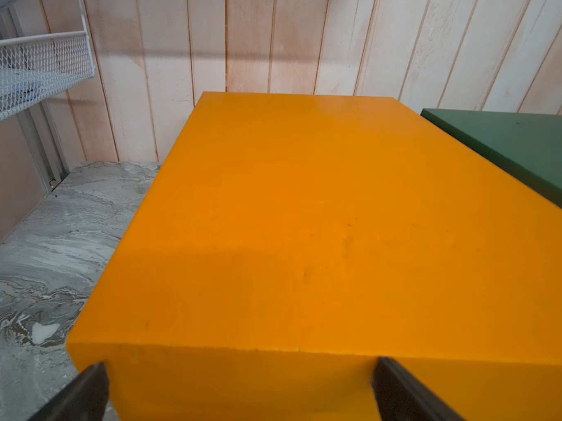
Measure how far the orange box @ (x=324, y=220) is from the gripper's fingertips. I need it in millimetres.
It measures 80 mm.
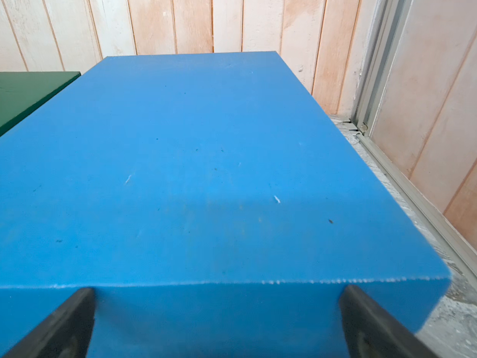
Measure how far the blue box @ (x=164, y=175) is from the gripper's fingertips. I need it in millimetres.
It measures 70 mm.
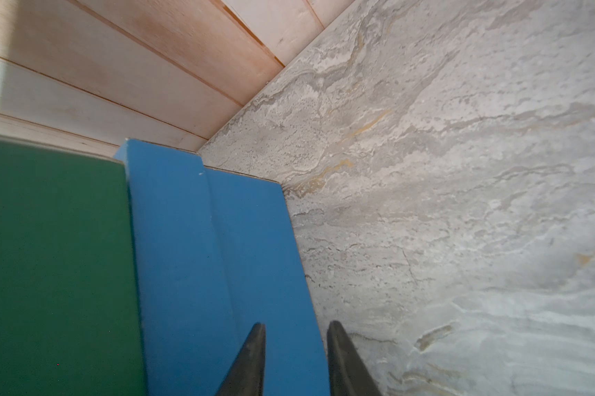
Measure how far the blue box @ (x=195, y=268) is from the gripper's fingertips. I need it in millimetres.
It measures 58 mm.
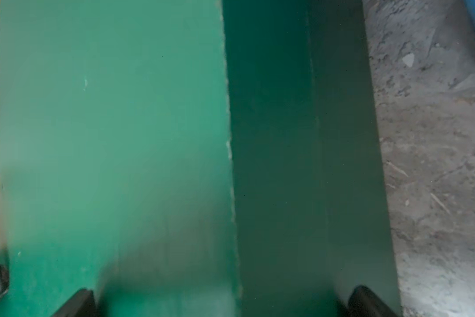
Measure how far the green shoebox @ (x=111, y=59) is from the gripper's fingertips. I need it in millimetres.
It measures 81 mm.
